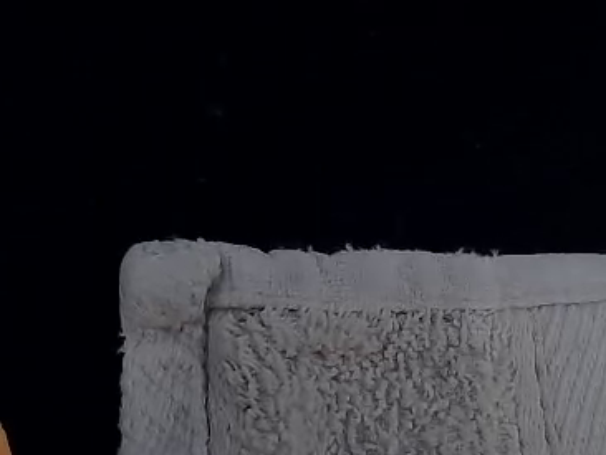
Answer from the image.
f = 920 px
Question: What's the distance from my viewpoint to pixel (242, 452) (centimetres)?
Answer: 11.8 cm.

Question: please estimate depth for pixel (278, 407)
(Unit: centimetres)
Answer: 12.2 cm.

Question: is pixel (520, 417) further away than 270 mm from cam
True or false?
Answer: False.

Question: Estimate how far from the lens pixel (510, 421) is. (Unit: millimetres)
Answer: 133 mm.

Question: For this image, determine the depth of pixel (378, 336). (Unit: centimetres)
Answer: 13.1 cm.

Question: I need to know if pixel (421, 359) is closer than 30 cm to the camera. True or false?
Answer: True.

